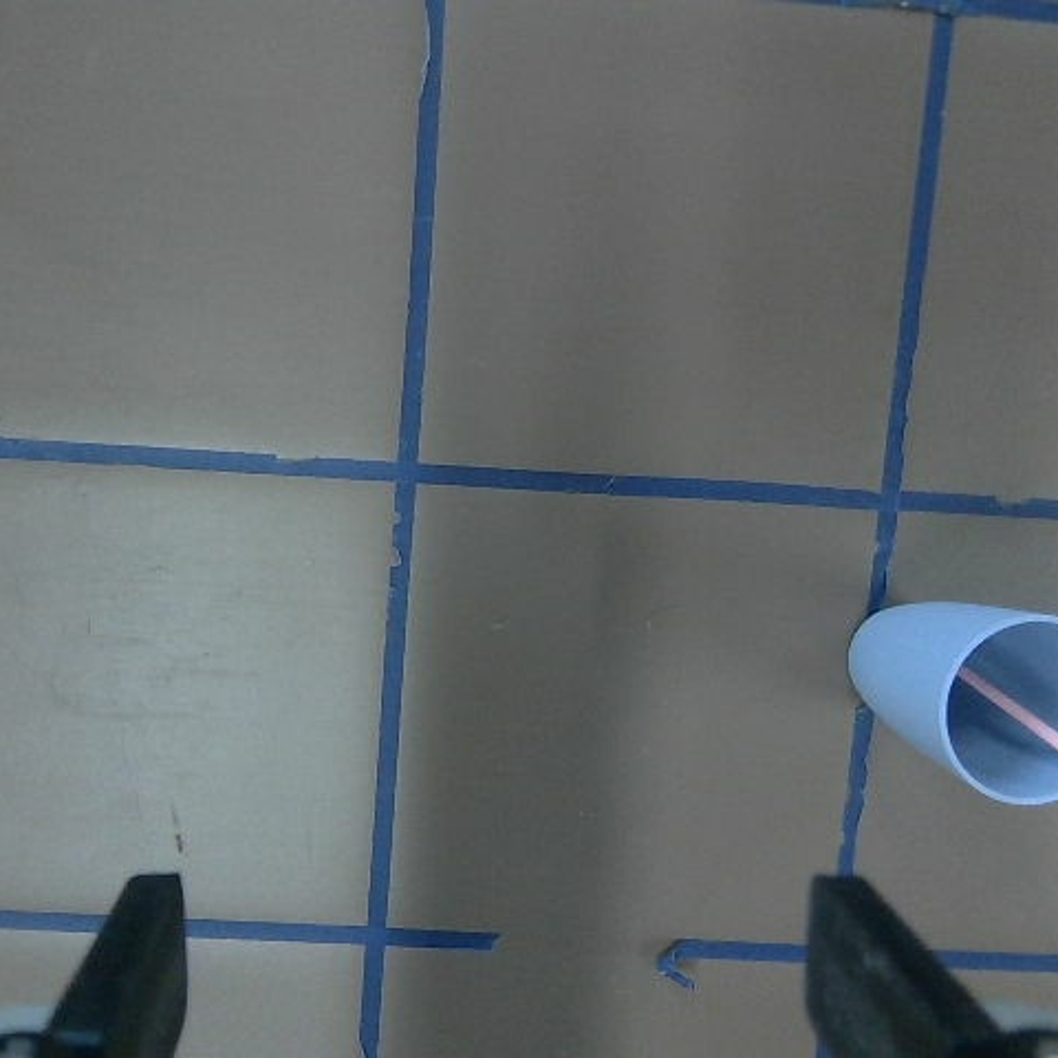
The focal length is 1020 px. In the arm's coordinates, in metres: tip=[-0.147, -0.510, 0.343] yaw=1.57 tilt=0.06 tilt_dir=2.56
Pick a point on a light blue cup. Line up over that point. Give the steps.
Light blue cup: pixel (1043, 660)
Going straight down, the gripper lands at: (415, 607)
Error right in the picture ≈ 0.277 m
Error up in the picture ≈ -0.021 m
Picture right, in the arm's axes = (cos(yaw), sin(yaw)) = (cos(1.57), sin(1.57)) = (0.001, 1.000)
Picture up, in the arm's axes = (-sin(yaw), cos(yaw)) = (-1.000, 0.001)
Move = error right × picture right + error up × picture up = 0.277 × (0.001, 1.000) + (-0.021) × (-1.000, 0.001) = (0.021, 0.277) m
Goal = tip + move = (-0.147, -0.510) + (0.021, 0.277) = (-0.126, -0.233) m
Length of the move = √(0.021² + 0.277²) = 0.278 m
Lined up before moving (within 0.02 m)? 0.278 ≥ 0.02, so no
